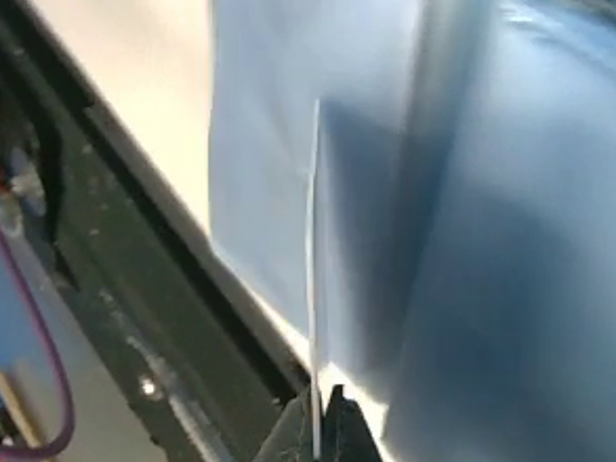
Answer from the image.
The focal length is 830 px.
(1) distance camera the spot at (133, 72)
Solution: 24.2 cm, roughly.
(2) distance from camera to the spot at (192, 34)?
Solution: Depth: 20.3 cm.
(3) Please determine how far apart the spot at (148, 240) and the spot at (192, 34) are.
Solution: Roughly 9.5 cm.
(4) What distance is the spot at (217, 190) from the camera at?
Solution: I'd estimate 18.5 cm.
